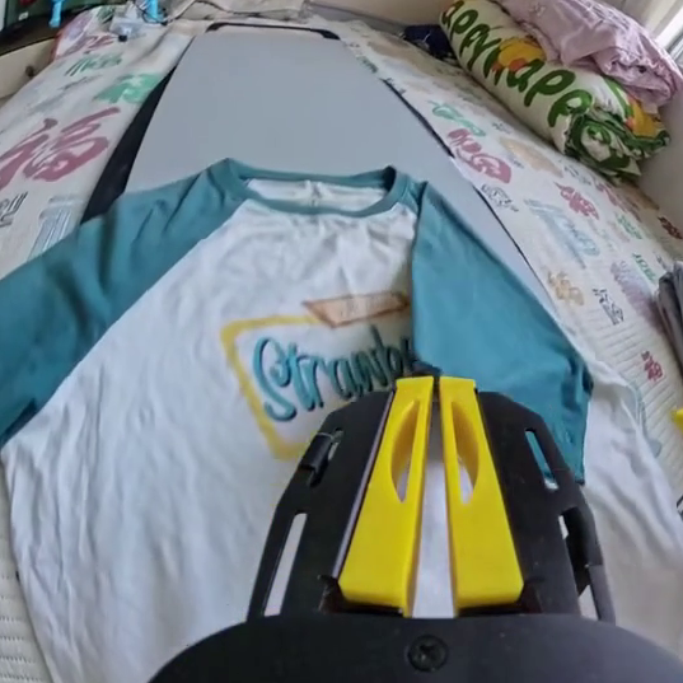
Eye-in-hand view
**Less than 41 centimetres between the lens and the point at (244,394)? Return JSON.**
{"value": true}

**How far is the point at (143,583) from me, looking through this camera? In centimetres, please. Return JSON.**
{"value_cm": 20.3}

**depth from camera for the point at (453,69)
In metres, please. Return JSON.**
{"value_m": 1.413}

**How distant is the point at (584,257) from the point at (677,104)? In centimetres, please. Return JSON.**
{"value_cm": 136.4}

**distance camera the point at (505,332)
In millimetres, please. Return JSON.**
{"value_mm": 394}

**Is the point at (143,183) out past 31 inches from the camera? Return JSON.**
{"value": false}

